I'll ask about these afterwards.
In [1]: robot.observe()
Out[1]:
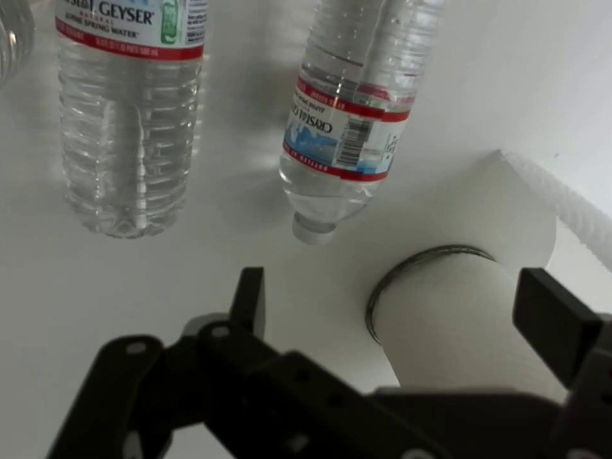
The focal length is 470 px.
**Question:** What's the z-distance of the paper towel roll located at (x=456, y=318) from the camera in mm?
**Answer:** Its depth is about 329 mm.

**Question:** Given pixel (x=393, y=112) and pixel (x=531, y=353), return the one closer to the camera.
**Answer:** The nearer one is pixel (x=393, y=112).

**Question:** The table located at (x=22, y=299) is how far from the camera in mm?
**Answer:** 329 mm, roughly.

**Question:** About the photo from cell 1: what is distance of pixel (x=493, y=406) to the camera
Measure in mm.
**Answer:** It's roughly 92 mm from the lens.

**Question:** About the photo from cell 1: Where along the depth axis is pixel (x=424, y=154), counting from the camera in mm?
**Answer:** It's roughly 328 mm from the lens.

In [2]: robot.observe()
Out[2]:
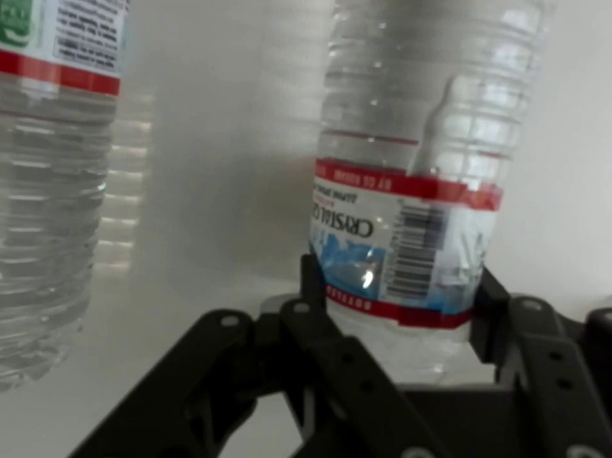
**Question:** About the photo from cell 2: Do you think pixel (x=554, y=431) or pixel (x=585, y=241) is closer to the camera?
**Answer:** Pretty sure it's pixel (x=554, y=431).

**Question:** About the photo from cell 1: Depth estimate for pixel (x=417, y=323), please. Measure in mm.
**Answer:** Estimated at 348 mm.

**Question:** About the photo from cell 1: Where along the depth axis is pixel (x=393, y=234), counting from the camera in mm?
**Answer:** 363 mm from the camera.

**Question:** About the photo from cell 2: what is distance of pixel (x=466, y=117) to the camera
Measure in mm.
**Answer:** Close to 121 mm.

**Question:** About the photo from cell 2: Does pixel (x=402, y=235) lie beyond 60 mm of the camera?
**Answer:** Yes.

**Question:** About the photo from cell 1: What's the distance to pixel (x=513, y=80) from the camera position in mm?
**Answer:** Looks like 310 mm.

